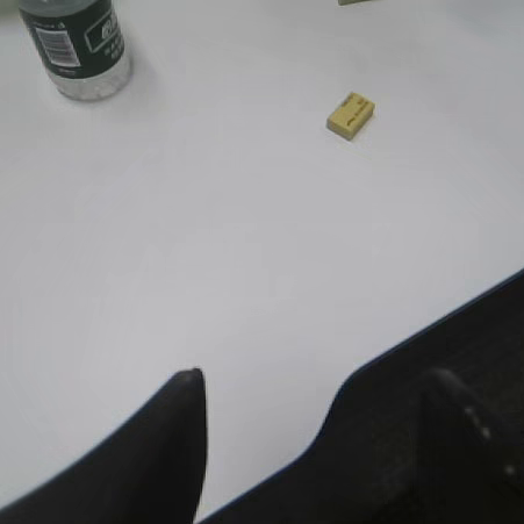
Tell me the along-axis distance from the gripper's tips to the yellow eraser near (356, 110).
~31.3 centimetres
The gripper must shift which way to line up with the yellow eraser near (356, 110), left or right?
right
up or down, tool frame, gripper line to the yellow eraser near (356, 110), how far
up: 2.8 centimetres
